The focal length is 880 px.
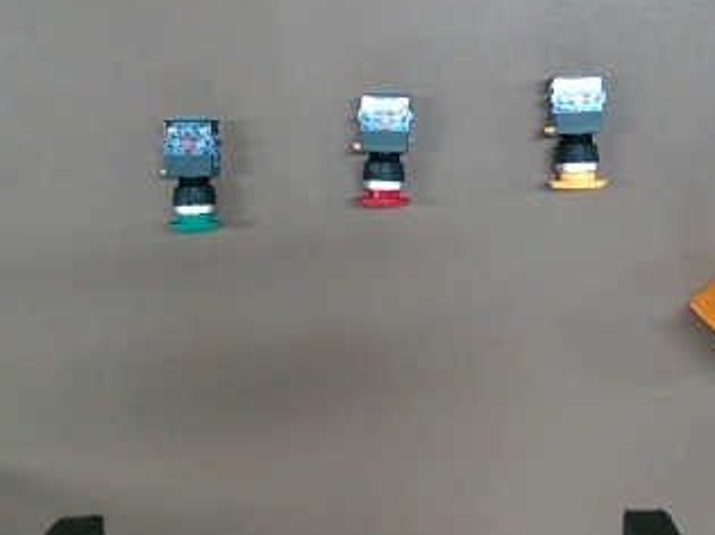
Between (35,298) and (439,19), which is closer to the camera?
(439,19)

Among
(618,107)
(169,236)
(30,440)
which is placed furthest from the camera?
(30,440)

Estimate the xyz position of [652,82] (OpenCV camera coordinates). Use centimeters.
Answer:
(20.8, -13.0, 59.8)

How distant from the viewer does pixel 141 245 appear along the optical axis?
66.1 cm

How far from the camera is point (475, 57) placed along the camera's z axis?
0.608m

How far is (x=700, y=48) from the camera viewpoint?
0.589 meters

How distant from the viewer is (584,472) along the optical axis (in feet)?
2.184

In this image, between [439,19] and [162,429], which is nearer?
[439,19]

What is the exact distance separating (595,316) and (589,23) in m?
0.211

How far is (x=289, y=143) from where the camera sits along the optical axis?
0.634 meters

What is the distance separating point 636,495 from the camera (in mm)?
665

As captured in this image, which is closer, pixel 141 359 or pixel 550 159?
pixel 550 159

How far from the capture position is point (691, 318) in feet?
2.071

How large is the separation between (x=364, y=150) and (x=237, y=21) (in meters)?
0.130

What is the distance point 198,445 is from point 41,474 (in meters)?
0.126

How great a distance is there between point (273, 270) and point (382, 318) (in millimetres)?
88

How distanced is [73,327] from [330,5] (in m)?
0.307

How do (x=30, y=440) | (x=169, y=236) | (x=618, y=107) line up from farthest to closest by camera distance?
(x=30, y=440) → (x=169, y=236) → (x=618, y=107)

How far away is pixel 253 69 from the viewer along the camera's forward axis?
62.5 cm

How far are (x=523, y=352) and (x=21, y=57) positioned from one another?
42.3cm

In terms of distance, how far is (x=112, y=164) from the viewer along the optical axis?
65.0 centimetres

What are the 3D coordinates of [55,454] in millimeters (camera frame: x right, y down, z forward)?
(-230, 143, 703)

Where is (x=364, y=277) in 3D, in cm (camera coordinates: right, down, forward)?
(0.6, 0.7, 65.0)
